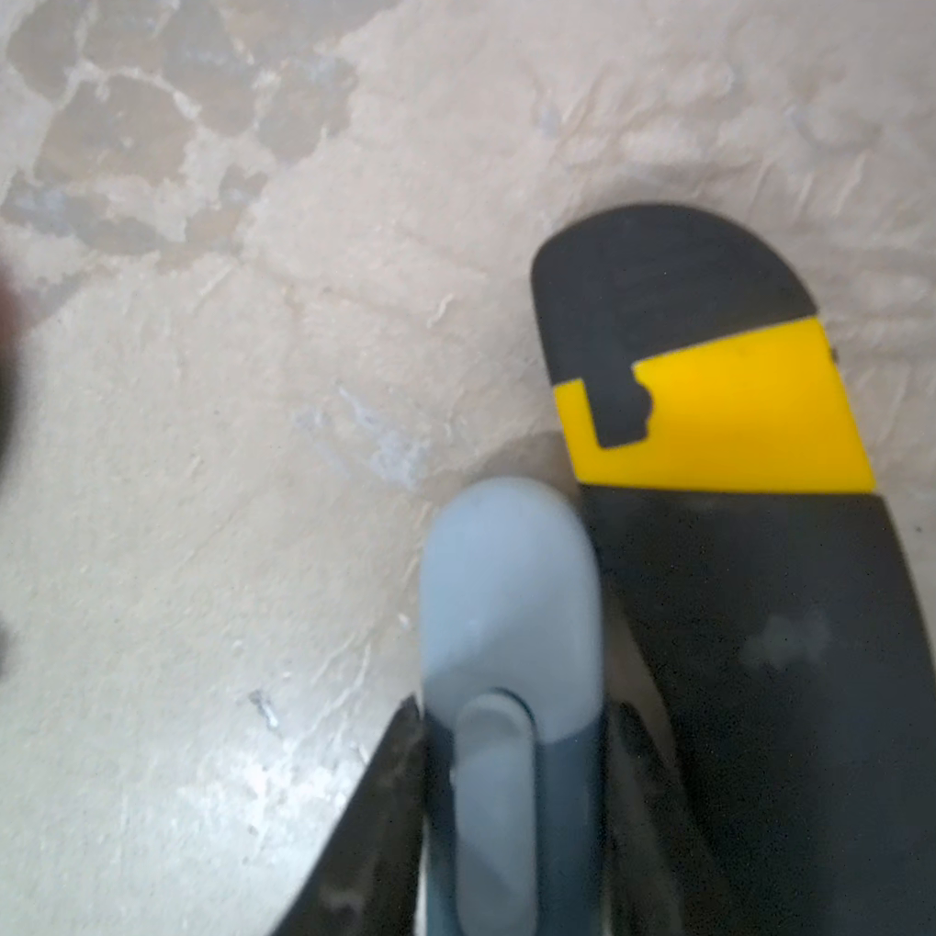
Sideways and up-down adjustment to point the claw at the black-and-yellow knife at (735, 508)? Right: 3.0 centimeters, up: 3.8 centimeters
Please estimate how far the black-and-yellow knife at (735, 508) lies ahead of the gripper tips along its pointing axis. 0.7 centimeters
